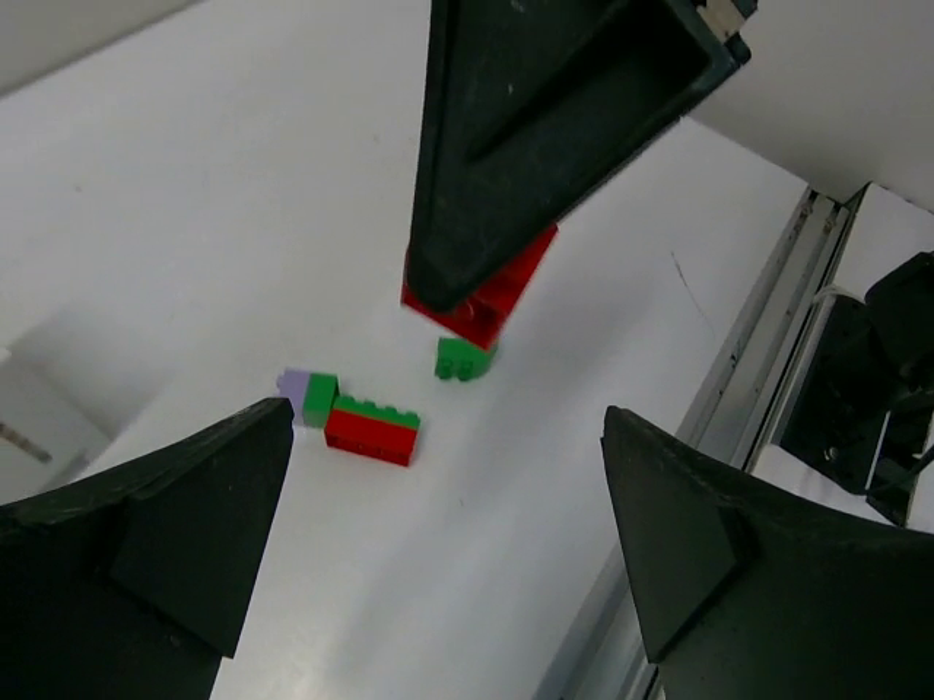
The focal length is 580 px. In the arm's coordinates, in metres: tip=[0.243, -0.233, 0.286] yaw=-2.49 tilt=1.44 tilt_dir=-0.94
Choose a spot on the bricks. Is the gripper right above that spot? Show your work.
Bricks: pixel (372, 430)
Where the gripper would land: (397, 595)
Error right in the image ~ -0.026 m
Error up in the image ~ 0.103 m
Image right, in the arm's axes = (cos(yaw), sin(yaw)) = (cos(-2.49), sin(-2.49)) = (-0.795, -0.606)
Image up, in the arm's axes = (-sin(yaw), cos(yaw)) = (0.606, -0.795)
Move = error right * image right + error up * image up = -0.026 * (-0.795, -0.606) + 0.103 * (0.606, -0.795) = (0.083, -0.066) m
New position = tip + move = (0.243, -0.233) + (0.083, -0.066) = (0.326, -0.299) m
Length of the move = sqrt(0.083**2 + (-0.066)**2) = 0.106 m
Lined up (within 0.02 m)? 0.106 >= 0.02, so no
